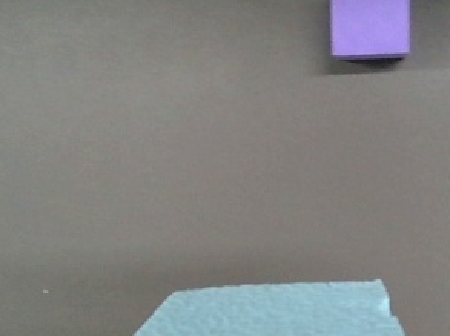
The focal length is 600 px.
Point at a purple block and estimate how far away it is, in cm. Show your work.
Pixel: (369, 5)
Endpoints: (330, 16), (409, 16)
Size in pixels = 409 - 330 = 79 px
Actual size ≈ 6.2 cm
Distance = focal length × actual size / size in pixels = 600 × 6.2 / 79 = 47.1 cm
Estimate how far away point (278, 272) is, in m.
0.593
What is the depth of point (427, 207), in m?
0.559
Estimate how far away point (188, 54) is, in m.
0.554
